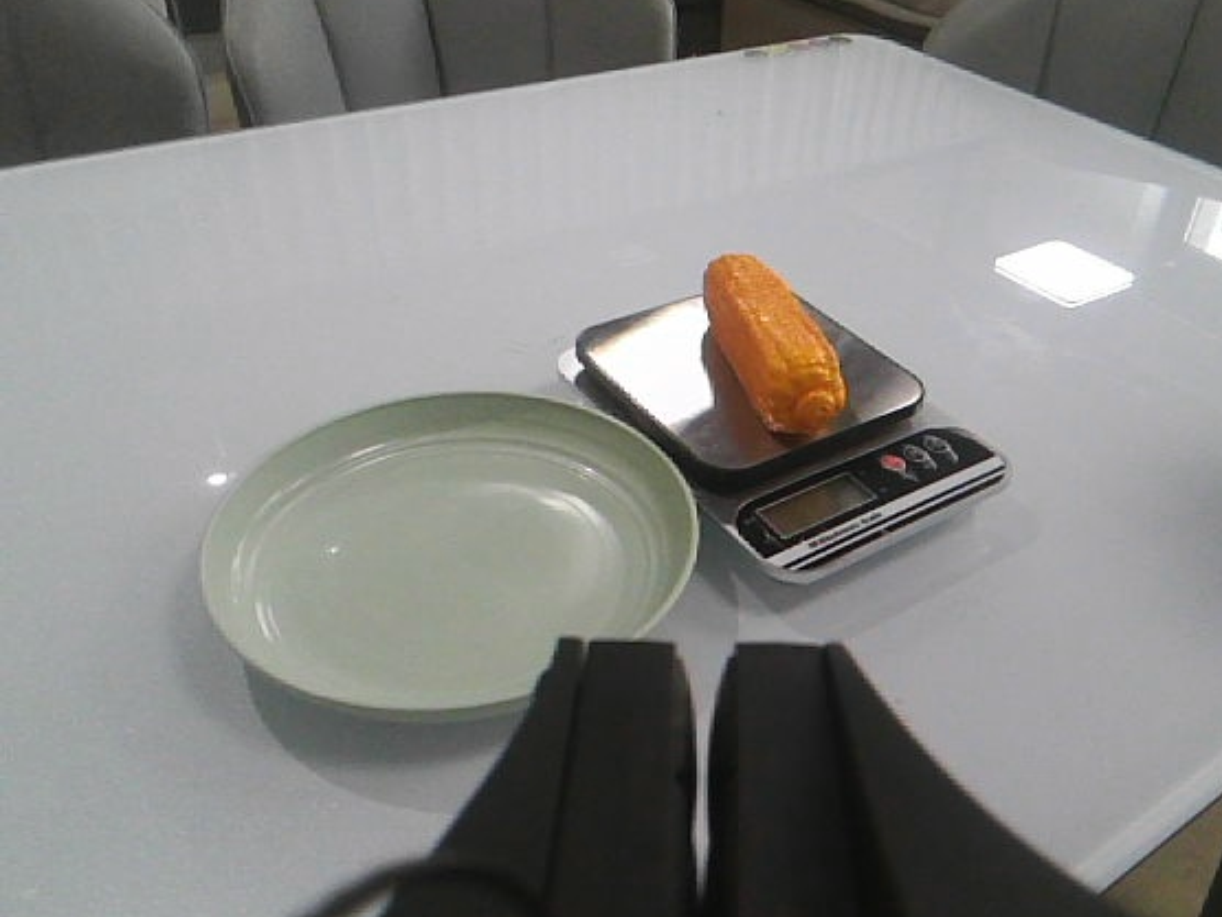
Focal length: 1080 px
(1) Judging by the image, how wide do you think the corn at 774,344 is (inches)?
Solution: about 1.7 inches
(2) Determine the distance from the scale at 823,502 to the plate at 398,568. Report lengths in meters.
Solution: about 0.184 meters
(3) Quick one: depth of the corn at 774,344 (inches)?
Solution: about 19.0 inches
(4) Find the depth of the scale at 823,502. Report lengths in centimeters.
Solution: about 47.8 centimeters
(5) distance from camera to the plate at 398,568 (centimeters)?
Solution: about 45.2 centimeters
